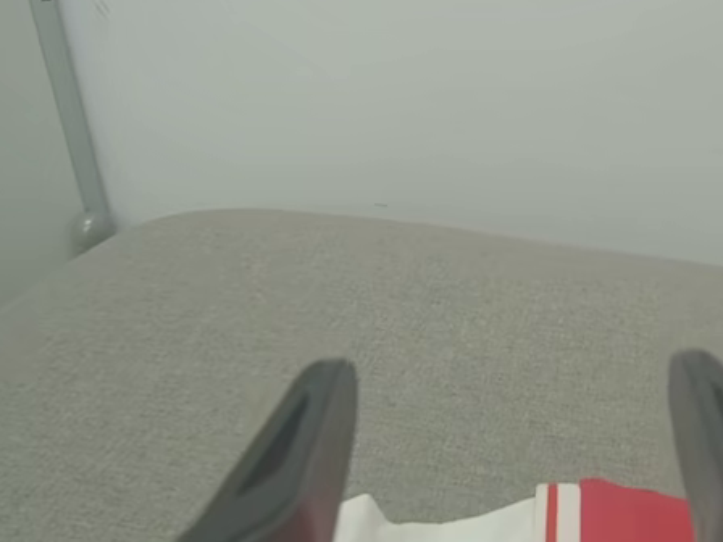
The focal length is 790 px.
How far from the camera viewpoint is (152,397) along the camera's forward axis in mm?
371

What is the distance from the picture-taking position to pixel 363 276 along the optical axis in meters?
0.462

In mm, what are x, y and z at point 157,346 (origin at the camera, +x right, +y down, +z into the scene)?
(-95, 37, 407)

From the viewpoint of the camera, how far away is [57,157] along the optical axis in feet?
2.540

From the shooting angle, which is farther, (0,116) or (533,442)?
(0,116)

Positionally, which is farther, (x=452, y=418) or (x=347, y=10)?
(x=347, y=10)

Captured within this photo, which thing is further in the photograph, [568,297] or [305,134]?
[305,134]

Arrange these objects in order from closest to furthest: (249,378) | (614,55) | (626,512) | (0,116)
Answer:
(626,512)
(249,378)
(614,55)
(0,116)

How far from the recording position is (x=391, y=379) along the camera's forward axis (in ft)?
1.189

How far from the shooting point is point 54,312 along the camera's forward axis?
45.2 cm

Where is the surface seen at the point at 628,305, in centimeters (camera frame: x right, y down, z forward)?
(14.3, 1.8, 41.2)

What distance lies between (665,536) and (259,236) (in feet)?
1.113

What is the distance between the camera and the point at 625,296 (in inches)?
16.66

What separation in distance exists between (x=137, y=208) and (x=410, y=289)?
0.461 metres

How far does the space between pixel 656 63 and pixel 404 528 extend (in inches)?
17.14

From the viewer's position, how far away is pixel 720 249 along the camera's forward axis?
61.5 centimetres

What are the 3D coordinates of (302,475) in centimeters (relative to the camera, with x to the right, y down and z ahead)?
(-0.6, 2.1, 8.5)

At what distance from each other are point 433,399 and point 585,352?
3.21 inches

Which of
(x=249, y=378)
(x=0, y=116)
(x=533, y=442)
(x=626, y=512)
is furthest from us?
(x=0, y=116)

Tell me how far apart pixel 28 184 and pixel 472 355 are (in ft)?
1.665

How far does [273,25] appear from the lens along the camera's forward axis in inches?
27.00

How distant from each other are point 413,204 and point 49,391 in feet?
1.284

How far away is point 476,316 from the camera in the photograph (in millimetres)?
410
